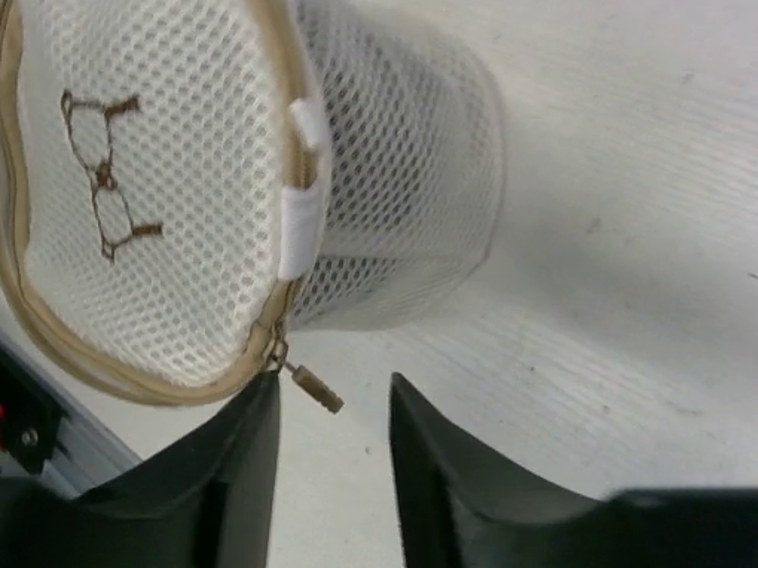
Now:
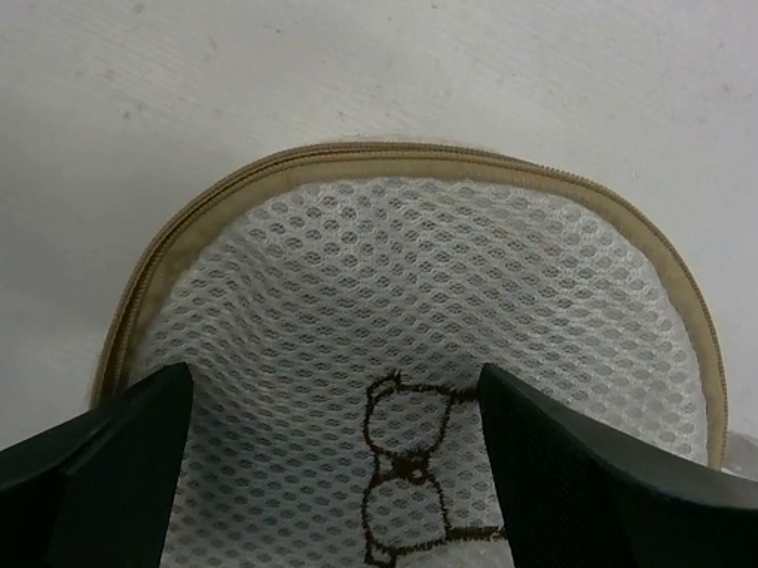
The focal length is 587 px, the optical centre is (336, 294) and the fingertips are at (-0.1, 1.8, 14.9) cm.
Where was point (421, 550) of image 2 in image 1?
[123, 245]
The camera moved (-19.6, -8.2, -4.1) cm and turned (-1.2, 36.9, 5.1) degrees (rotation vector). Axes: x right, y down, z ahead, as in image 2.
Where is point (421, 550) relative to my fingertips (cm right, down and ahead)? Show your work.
In image 1: (123, 245)
Lens distortion: small
Corrected for the turn = (123, 245) rotated by (1.2, -36.9, -5.1) degrees = (-573, 251)
Disparity in x = -573 - 421 = -994 px
Pixels from centre = -573 - 336 = -909 px
Depth = (focal length * move right - pixels from centre * move ahead) / disparity = (587 * (-19.6) - (-909) * (-4.1)) / (-994) = (-11505.2 - 3726.9) / (-994) = -15232.1 / (-994) = 15.3 cm
Right of the camera = (x - centre x) * depth / focal length = (421 - 336) * 15.3 / 587 = 2.2 cm
Down from the camera = (y - centre y) * depth / focal length = (550 - 294) * 15.3 / 587 = 6.7 cm
From the fingertips = (right, down, depth) - fingertips = (2.2, 6.7, 15.3) - (-0.1, 1.8, 14.9) = (2.3, 4.9, 0.4) cm
If I closed now, would that point be between the fingertips? no
